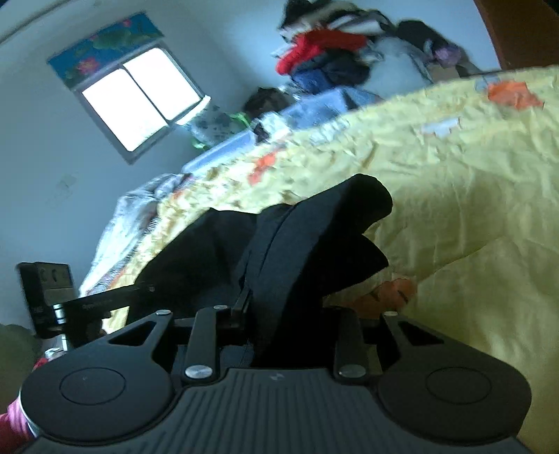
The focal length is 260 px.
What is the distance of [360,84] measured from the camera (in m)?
1.455

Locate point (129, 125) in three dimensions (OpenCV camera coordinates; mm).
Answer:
(-1363, -1014, 1971)

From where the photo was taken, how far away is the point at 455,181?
0.724 feet

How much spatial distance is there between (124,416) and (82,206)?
2.296 metres

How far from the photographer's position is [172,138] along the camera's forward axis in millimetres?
2215

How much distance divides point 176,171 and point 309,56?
59.98 inches

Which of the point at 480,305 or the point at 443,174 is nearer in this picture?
the point at 480,305

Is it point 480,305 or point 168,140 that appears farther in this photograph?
point 168,140

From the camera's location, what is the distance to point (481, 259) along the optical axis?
0.499 feet

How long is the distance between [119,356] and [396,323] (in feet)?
0.282

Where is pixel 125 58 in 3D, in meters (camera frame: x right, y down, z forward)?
(-1.493, -1.744, 1.802)

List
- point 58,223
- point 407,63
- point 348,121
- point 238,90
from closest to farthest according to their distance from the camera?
1. point 348,121
2. point 407,63
3. point 58,223
4. point 238,90

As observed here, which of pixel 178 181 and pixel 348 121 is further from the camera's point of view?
pixel 178 181

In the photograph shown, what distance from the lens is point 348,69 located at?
1395mm

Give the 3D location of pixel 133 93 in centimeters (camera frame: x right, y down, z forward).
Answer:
(-137.7, -136.4, 195.6)

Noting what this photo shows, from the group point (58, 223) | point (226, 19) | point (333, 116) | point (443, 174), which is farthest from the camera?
point (226, 19)

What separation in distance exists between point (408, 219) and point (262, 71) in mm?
2842

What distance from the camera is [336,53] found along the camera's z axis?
53.67 inches

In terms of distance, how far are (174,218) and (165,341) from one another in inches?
29.30

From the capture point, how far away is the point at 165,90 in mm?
2164

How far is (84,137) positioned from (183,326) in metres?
2.426

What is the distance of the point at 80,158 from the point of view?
1667 mm

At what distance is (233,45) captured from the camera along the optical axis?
7.493 feet
